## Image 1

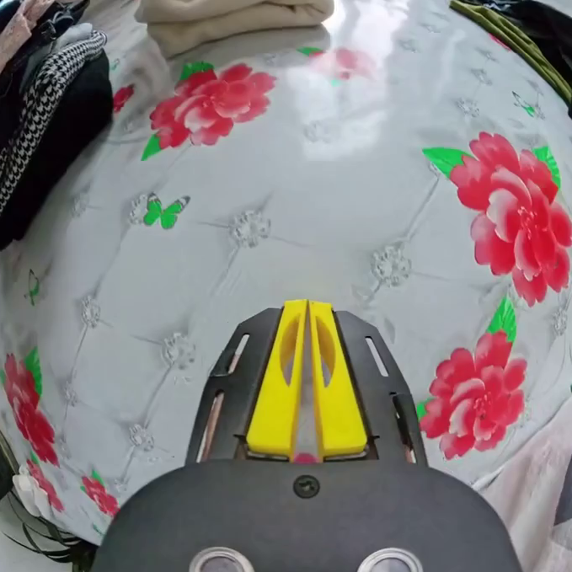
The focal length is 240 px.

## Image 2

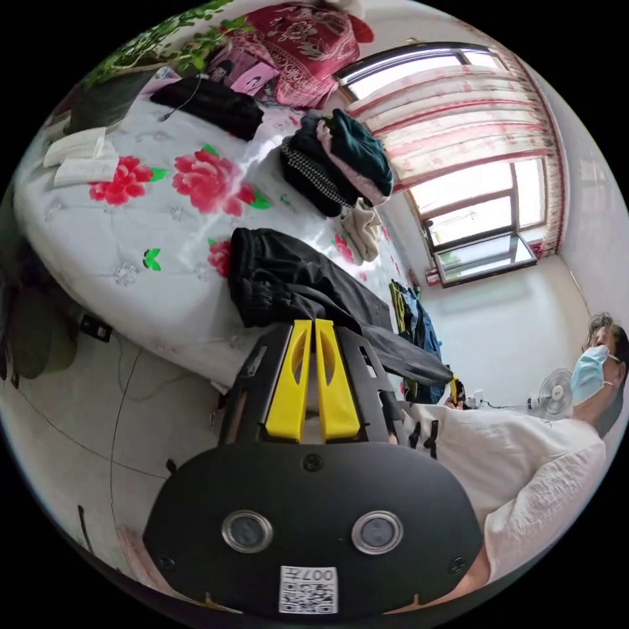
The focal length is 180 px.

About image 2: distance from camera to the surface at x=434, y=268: 267.8 cm.
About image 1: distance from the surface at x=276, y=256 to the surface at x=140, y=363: 18.6 cm.
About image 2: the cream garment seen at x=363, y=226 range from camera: 89.4 cm.
